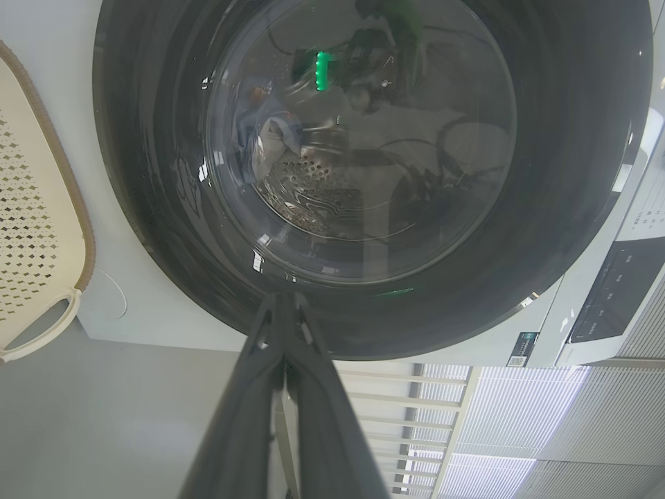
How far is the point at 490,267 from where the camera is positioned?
348 millimetres

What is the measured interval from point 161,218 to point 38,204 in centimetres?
17.8

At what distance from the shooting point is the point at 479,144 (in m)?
0.315

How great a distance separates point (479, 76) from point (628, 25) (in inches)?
3.80

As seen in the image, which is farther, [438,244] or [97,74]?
[438,244]

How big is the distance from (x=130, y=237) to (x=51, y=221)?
0.093 meters

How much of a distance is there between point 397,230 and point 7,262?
18.64 inches

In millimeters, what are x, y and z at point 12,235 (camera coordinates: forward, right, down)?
(368, -394, -16)

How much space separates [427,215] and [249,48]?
232 mm

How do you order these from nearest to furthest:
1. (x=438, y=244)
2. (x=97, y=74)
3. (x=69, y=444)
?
(x=97, y=74), (x=438, y=244), (x=69, y=444)

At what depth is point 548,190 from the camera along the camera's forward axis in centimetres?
30.0

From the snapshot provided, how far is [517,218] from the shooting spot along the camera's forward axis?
0.323 metres

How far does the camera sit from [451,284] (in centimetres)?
36.3

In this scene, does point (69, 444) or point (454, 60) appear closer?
point (454, 60)

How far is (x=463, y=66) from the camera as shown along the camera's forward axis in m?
0.292

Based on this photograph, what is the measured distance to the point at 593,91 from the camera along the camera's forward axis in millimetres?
255

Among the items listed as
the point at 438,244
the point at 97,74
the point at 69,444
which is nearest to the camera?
the point at 97,74

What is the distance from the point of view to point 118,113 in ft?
0.906

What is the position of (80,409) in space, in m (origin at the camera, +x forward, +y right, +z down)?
(0.501, -0.407, 0.262)

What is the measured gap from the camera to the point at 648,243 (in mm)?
358

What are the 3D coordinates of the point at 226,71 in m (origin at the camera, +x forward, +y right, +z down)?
(0.296, -0.096, -0.164)

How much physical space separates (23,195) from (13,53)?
0.155m
